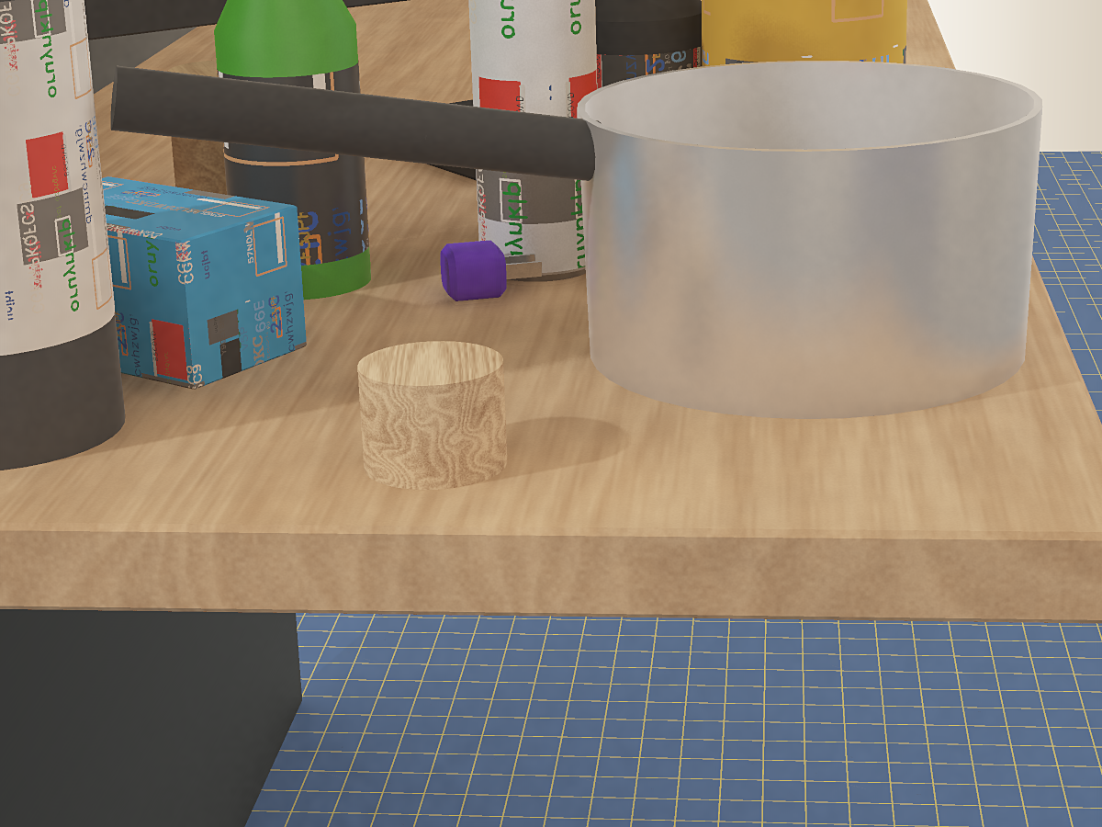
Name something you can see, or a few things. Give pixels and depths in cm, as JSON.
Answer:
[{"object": "plug", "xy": [482, 269], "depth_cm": 90.6}, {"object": "box", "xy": [201, 281], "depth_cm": 80.6}]

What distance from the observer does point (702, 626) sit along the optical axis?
9.197 ft

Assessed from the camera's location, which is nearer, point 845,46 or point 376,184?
point 845,46

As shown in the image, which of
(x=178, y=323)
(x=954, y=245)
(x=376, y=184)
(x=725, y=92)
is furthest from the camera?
(x=376, y=184)

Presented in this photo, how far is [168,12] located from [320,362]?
0.993 ft

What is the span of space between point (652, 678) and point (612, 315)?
6.251 ft

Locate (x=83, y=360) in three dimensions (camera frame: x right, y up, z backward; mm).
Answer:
(-159, 18, -746)

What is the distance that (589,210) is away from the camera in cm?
80.1

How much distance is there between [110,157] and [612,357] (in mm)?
495

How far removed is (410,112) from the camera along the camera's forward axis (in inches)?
30.20

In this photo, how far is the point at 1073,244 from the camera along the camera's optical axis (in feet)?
14.778

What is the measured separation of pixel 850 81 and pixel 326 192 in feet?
0.722

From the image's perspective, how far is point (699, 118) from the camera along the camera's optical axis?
88.4 cm

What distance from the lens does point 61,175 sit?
0.724m

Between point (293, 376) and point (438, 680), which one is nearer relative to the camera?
point (293, 376)

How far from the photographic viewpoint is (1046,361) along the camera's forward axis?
2.671 ft

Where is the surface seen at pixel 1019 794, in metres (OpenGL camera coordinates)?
(0.507, -0.411, -2.370)

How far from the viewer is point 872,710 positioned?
256.7cm
